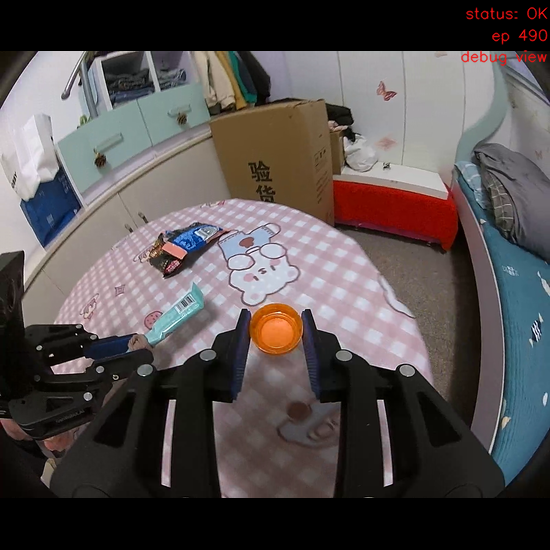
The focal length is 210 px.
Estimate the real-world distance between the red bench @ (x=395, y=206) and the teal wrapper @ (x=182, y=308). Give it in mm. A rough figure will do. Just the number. 1162
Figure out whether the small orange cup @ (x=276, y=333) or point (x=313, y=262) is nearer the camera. small orange cup @ (x=276, y=333)
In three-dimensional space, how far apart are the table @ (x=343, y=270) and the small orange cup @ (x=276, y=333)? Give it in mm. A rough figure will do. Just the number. 120
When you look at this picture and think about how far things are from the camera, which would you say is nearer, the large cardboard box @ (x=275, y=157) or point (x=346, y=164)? large cardboard box @ (x=275, y=157)
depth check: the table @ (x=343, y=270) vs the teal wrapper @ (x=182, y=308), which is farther table
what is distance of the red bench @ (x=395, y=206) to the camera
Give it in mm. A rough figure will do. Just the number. 999
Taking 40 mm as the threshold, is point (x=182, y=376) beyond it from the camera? Yes.
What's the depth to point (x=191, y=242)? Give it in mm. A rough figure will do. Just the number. 254
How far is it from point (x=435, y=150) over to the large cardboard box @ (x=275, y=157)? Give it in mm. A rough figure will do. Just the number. 1036
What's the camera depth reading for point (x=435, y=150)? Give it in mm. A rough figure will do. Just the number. 905
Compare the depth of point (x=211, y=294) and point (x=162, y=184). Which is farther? point (x=162, y=184)
